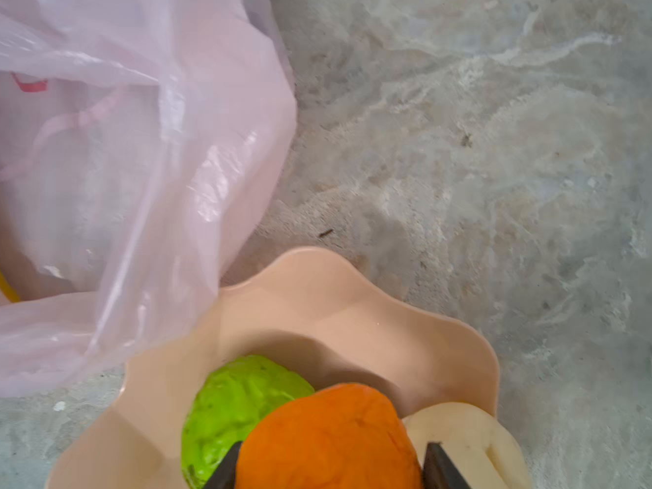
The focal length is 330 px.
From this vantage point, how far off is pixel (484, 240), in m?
0.236 m
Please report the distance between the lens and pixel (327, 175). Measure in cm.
25.4 cm
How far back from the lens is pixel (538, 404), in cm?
21.5 cm
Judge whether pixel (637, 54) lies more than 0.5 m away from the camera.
No
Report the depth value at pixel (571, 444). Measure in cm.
20.9 cm
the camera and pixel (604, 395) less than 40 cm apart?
Yes
